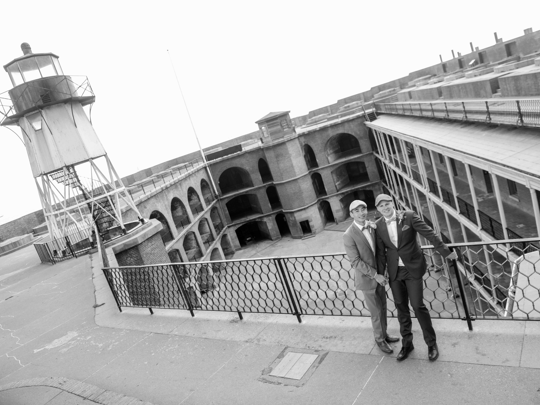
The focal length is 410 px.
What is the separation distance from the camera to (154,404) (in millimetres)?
3946

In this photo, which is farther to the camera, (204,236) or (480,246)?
(204,236)

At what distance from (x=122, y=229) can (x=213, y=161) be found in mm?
17144

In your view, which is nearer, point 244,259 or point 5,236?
point 244,259

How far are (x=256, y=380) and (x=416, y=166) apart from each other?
61.3 ft

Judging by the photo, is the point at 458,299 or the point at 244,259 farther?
the point at 458,299

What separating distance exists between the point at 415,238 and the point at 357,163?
29109 mm

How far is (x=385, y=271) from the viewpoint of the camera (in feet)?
12.4

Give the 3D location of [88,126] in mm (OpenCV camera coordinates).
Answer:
(-5924, -2479, 13525)

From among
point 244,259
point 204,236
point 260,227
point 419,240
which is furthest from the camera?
point 260,227

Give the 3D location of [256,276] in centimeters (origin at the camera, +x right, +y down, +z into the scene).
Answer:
(-71, 378, 2105)

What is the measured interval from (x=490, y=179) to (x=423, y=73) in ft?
90.6

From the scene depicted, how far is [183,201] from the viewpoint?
77.8 ft

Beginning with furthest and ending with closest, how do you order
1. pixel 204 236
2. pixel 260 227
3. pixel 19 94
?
pixel 260 227 > pixel 204 236 > pixel 19 94

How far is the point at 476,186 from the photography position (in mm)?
15796

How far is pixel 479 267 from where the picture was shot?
12748 mm

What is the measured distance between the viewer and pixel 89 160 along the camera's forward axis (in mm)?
13146

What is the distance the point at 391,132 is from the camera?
17.7 m

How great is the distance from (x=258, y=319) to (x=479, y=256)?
33.5 ft

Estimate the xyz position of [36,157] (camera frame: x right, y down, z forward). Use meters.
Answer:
(-7.25, -1.40, 12.90)

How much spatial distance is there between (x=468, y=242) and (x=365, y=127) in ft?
84.2

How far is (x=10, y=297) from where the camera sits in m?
11.1

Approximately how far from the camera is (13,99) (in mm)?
12531
